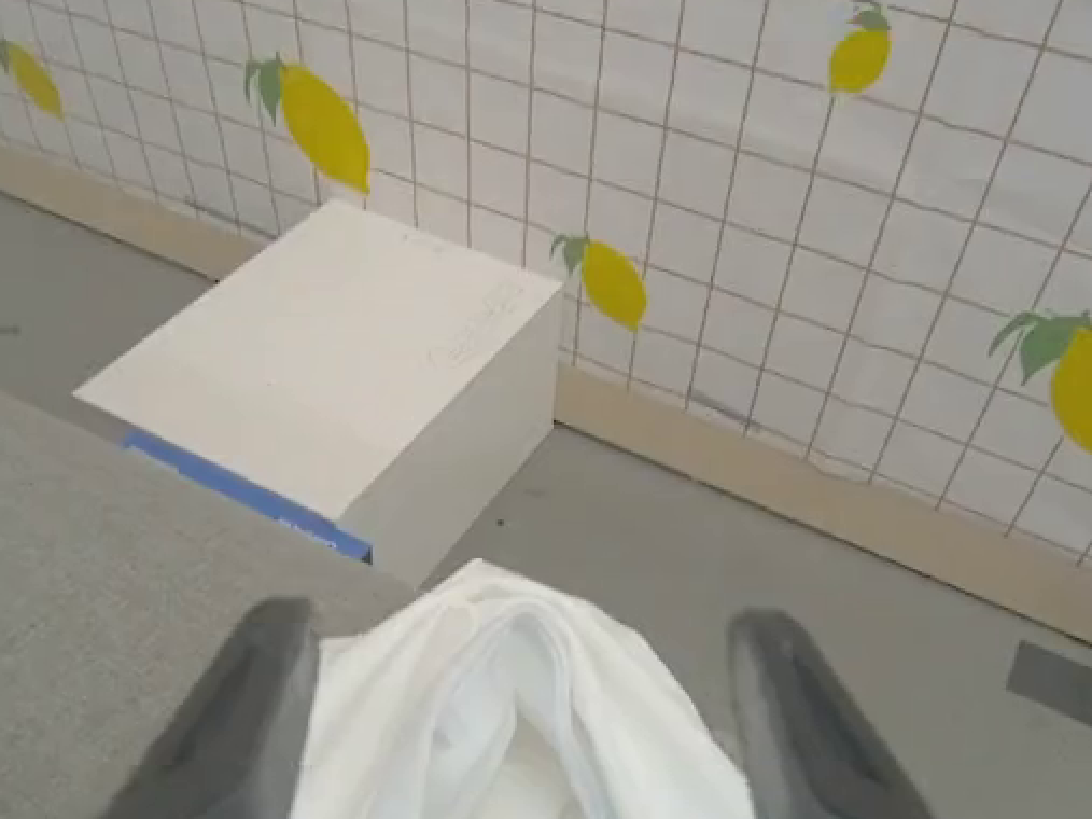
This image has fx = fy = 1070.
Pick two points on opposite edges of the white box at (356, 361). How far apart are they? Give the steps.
Physical size ≈ 27.3 cm
Edge pixels: (218, 283), (527, 459)
Apparent size = √((527 − 218)² + (459 − 283)²) = 356 px
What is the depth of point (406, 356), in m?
0.75
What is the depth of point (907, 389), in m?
0.71
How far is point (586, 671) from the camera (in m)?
0.23
